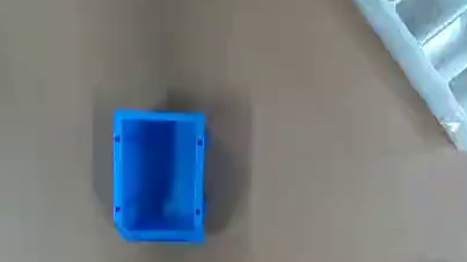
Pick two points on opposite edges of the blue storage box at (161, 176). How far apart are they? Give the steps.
Real size ≈ 11.1 cm
Edge pixels: (114, 176), (203, 176)
Size in the image = 203 − 114 = 89 px
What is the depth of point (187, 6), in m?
0.609
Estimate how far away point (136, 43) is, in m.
0.616
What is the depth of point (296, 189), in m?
0.648
